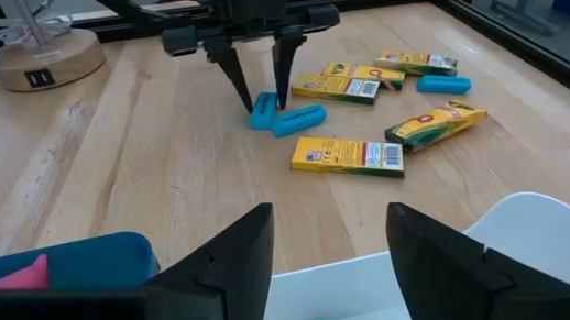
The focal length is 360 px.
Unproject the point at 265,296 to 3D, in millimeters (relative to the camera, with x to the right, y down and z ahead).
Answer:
(-5, 35, 92)

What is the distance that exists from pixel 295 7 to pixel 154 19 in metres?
0.235

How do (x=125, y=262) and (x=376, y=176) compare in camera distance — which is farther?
(x=376, y=176)

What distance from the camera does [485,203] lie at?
272mm

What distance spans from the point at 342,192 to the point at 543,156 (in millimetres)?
184

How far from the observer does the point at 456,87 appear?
0.389 meters

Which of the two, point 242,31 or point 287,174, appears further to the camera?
point 242,31

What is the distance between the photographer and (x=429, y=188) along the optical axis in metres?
0.289

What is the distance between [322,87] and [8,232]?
12.75 inches

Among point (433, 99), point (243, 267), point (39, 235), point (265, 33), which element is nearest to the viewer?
point (243, 267)

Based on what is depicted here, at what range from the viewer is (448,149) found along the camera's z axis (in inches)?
12.75

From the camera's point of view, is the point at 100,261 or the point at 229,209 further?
the point at 229,209

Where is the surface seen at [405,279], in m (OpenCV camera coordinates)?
(0.031, 0.031, 0.091)

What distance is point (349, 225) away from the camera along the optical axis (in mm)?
266

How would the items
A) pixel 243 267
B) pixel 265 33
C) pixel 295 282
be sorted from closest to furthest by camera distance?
pixel 243 267
pixel 295 282
pixel 265 33

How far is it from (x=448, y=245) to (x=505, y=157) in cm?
28.6

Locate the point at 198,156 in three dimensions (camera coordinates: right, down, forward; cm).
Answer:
(-8.3, -0.3, 34.4)

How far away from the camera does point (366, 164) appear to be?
0.990ft

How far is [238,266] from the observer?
66mm

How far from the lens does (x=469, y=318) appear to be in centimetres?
6.4

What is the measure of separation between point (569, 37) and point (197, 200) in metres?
3.052

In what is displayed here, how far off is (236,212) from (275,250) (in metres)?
0.050

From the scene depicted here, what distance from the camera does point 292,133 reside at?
0.361m
